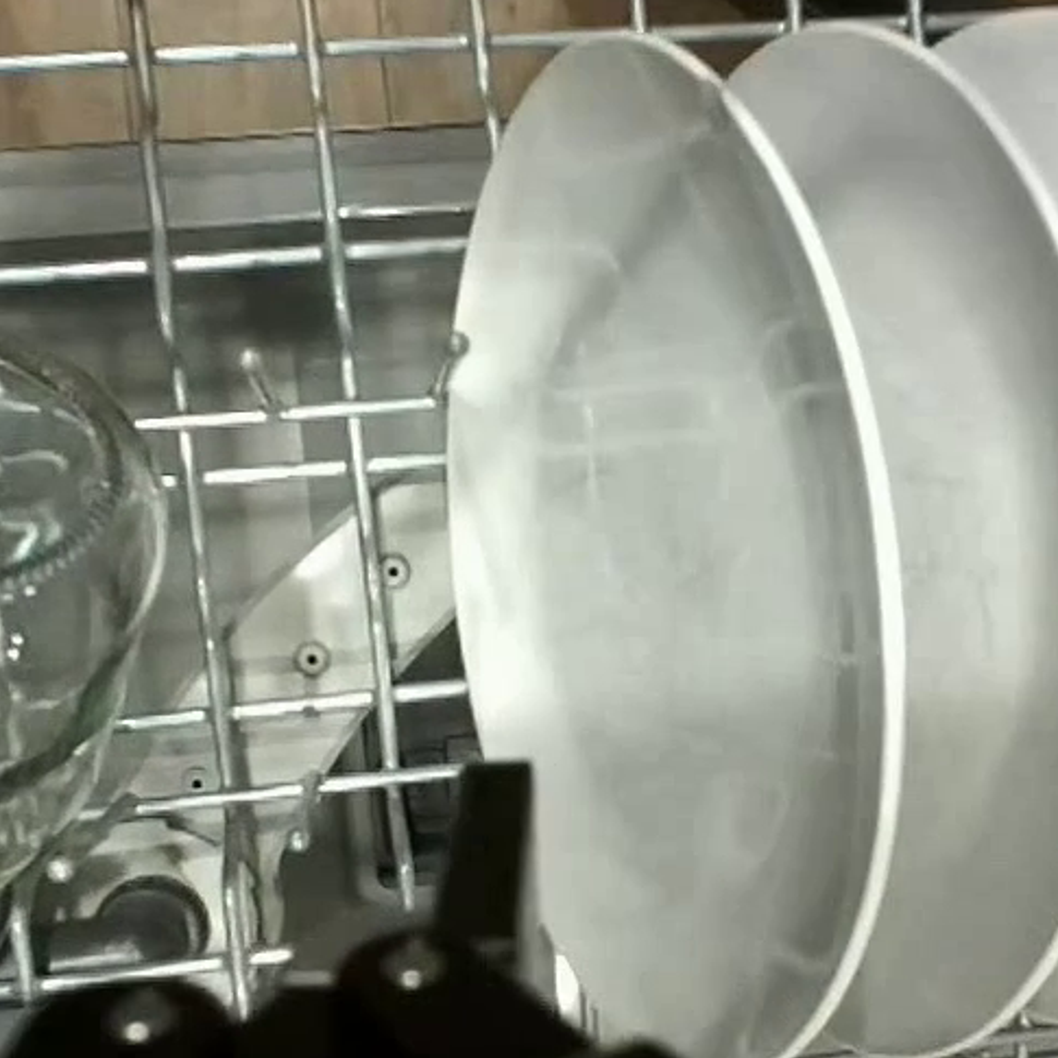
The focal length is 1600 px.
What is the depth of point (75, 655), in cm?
26.5
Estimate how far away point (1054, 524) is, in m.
0.253
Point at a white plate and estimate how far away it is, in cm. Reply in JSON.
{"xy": [939, 234], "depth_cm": 26.4}
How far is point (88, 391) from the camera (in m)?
0.270
